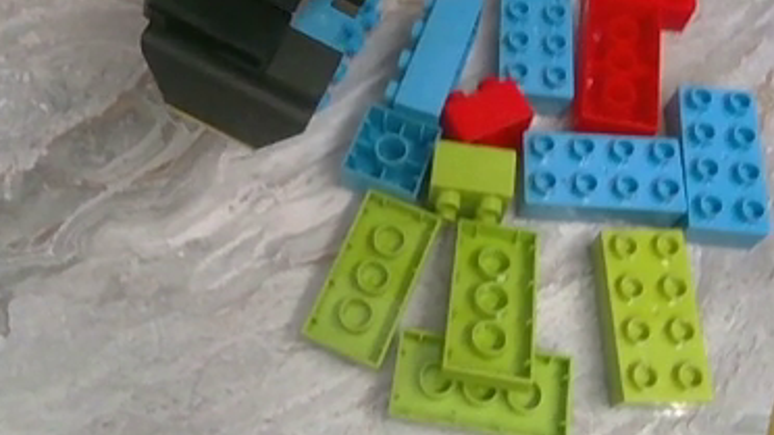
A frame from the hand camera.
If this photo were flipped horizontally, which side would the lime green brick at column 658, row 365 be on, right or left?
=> left
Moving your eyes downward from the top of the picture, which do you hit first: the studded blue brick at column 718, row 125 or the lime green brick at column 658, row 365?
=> the studded blue brick
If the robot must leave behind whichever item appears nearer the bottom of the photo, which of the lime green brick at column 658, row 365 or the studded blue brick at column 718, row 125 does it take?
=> the studded blue brick
